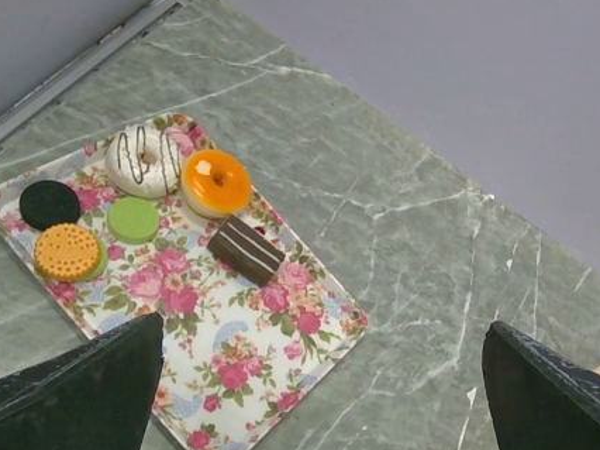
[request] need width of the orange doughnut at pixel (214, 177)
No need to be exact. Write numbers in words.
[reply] Seven centimetres.
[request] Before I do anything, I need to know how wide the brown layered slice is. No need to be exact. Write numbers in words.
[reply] Four centimetres.
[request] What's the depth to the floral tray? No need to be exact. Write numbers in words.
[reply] Forty-nine centimetres.
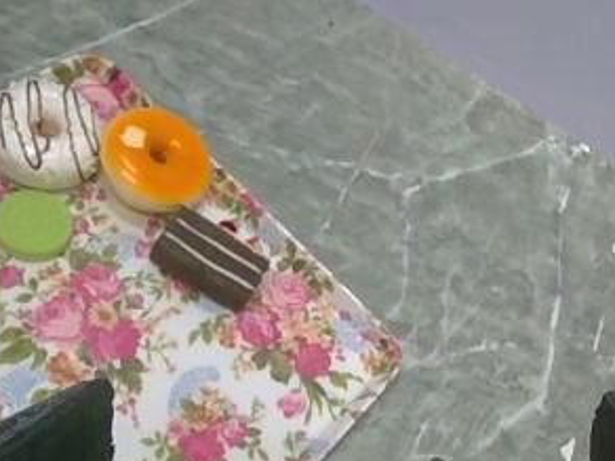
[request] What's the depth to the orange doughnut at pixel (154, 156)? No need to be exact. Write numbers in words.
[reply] Fifty-two centimetres.
